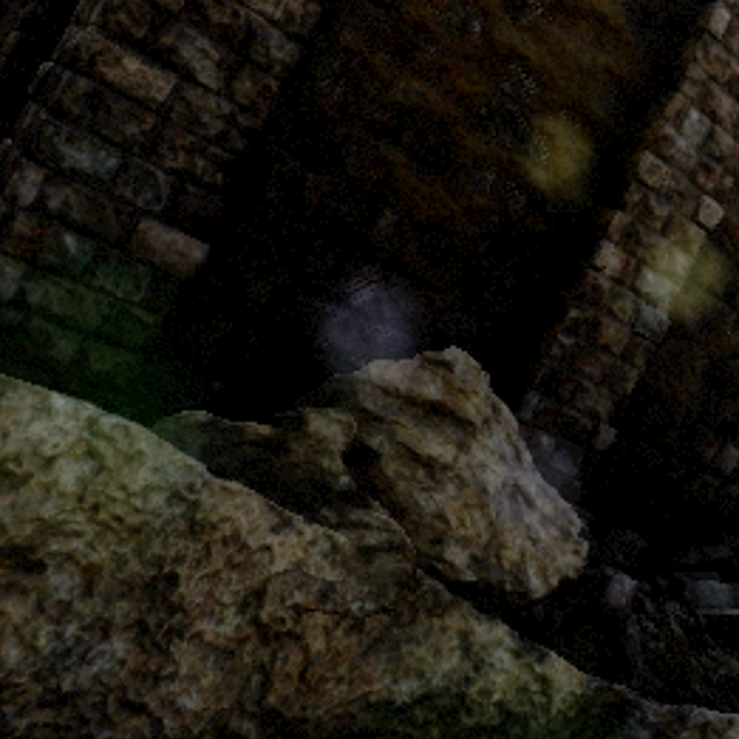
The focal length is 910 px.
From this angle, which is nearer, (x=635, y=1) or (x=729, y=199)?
(x=635, y=1)

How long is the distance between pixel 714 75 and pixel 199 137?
5147mm

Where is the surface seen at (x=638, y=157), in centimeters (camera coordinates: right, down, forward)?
(267, -211, 851)

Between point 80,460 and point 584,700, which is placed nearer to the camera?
point 80,460

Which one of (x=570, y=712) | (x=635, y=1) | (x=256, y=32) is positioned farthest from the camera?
(x=635, y=1)

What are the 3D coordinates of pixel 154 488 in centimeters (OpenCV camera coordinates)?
(-113, 63, 544)

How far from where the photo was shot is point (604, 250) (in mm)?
8631

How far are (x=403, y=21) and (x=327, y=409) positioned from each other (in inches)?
140

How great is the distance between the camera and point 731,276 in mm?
9971

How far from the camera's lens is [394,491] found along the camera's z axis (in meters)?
6.15

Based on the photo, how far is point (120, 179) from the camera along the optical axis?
684 centimetres

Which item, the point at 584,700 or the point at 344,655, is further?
the point at 584,700

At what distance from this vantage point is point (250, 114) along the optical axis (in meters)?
7.03

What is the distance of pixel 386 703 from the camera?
579 cm

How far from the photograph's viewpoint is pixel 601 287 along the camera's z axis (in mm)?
8793

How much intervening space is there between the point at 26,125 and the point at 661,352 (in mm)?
6506

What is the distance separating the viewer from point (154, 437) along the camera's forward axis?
18.0ft

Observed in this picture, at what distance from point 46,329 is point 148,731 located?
9.80 feet

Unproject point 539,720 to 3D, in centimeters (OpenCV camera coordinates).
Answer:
(116, 230, 607)

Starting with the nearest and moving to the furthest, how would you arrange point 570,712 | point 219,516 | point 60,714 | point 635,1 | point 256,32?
point 60,714, point 219,516, point 570,712, point 256,32, point 635,1

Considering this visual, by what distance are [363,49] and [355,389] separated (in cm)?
300

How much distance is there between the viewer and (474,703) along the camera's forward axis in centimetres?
591

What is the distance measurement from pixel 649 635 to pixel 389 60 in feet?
18.3
